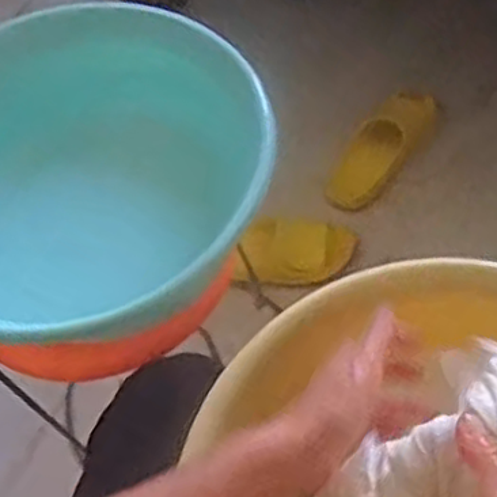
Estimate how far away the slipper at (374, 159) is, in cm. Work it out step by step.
Edges: (428, 95), (333, 206)
Physical span across the view: about 24.9 cm
Apparent span = sqrt((428 - 333)^2 + (206 - 95)^2) = 146 px
Focal length: about 820 px
Distance = focal length * physical span / apparent span = 820 * 24.9 / 146 = 139.8 cm
